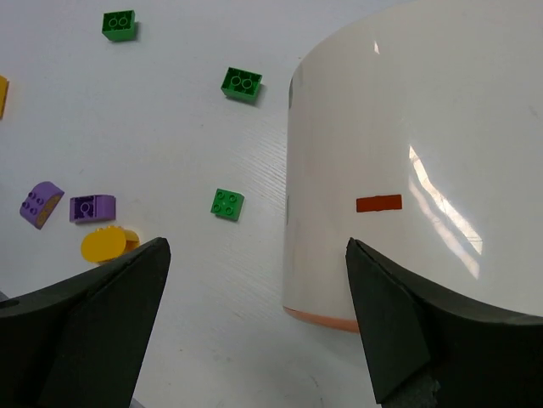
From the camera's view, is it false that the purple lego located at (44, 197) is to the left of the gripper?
no
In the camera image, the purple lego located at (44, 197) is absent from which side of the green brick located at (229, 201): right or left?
right
